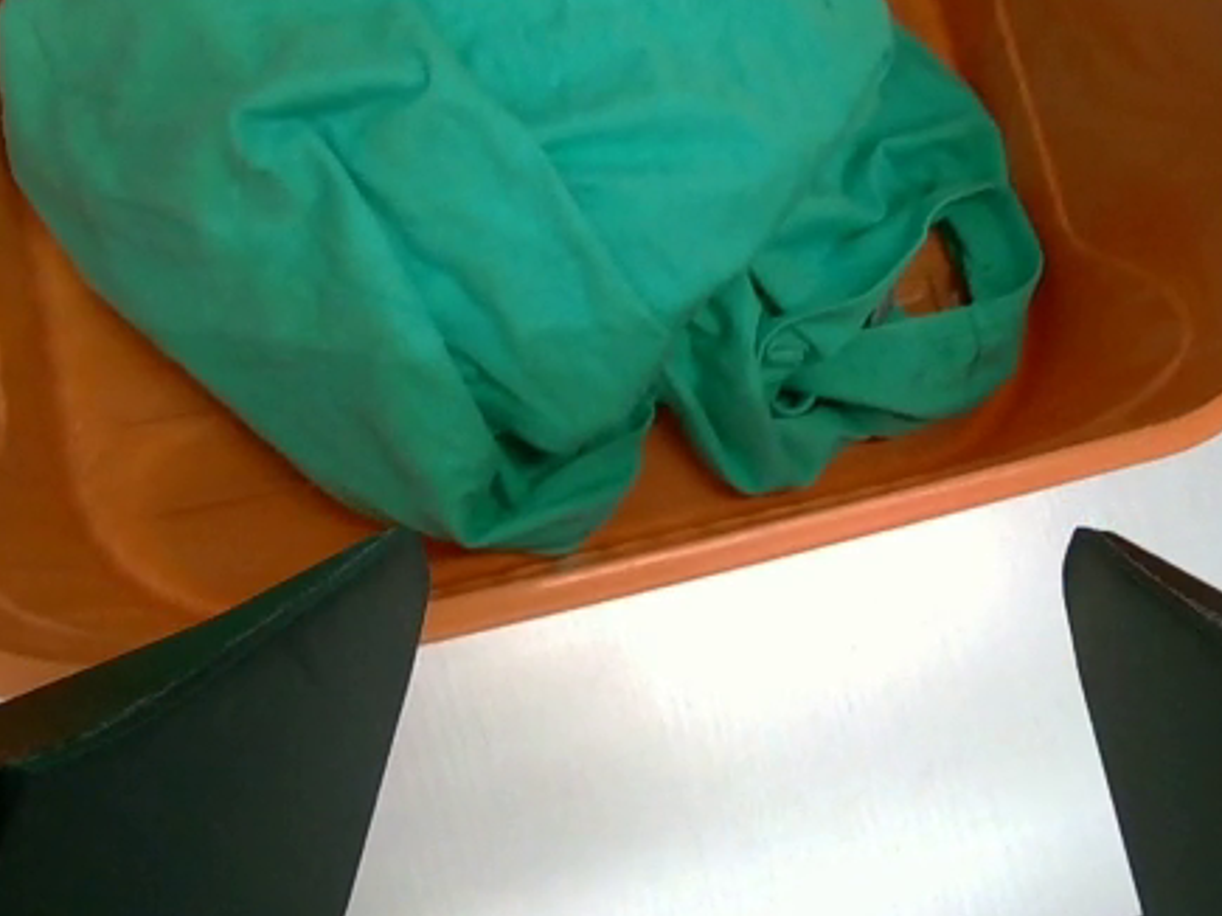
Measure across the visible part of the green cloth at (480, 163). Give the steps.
Physical size: about 27.9 cm
Opposite edges: (111, 302), (885, 13)
Apparent size = sqrt((885 - 111)^2 + (302 - 13)^2) = 826 px
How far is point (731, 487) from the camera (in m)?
0.393
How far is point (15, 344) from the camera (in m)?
0.333
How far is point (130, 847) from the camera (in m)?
0.081
